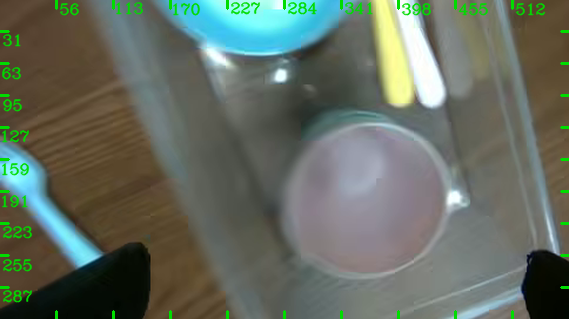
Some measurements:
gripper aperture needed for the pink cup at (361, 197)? approximately 7.8 centimetres
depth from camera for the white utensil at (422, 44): approximately 27.9 centimetres
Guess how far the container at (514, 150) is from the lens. approximately 30.9 centimetres
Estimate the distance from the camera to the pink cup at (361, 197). approximately 18.4 centimetres
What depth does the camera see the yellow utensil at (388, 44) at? approximately 27.7 centimetres
